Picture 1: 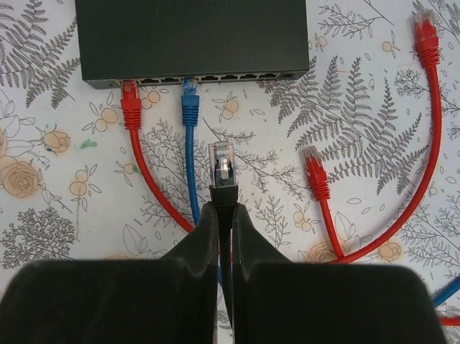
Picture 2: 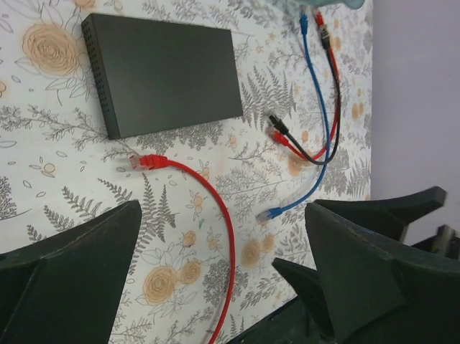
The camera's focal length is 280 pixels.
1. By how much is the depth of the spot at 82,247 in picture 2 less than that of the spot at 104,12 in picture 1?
0.097 m
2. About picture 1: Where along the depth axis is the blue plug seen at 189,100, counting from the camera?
0.204 m
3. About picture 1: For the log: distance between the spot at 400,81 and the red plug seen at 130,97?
0.219 m
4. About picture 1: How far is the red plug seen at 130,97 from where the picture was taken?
0.201 m
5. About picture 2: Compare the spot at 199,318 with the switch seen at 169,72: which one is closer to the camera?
the switch seen at 169,72
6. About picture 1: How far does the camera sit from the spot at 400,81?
0.235 m
